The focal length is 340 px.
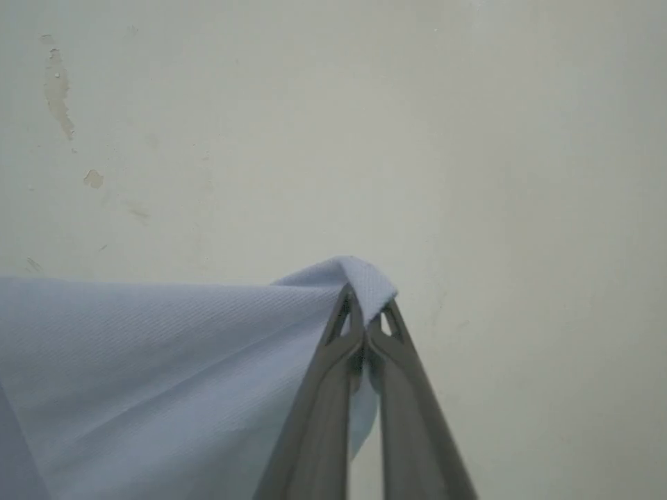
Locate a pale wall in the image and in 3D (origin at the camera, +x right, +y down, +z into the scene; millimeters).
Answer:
(552, 173), at (258, -91, 381)

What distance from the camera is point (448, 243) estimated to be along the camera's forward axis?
0.388 metres

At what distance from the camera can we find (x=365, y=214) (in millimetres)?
392

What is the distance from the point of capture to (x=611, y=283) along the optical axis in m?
0.378

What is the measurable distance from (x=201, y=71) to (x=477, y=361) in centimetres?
42.8

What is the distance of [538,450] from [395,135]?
1.358ft

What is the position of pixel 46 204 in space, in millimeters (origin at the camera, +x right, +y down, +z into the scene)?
(-286, -46, 366)

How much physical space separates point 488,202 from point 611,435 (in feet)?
1.119

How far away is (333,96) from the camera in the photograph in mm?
363

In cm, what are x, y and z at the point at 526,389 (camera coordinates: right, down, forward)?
(22.4, 16.3, 37.6)

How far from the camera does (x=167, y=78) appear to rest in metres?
0.364

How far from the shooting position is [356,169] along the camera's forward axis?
0.376 metres

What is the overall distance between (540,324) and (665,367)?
0.198m

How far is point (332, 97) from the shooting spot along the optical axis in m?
0.363

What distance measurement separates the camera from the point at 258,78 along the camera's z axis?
0.361 meters

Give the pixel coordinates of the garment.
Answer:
(135,360)
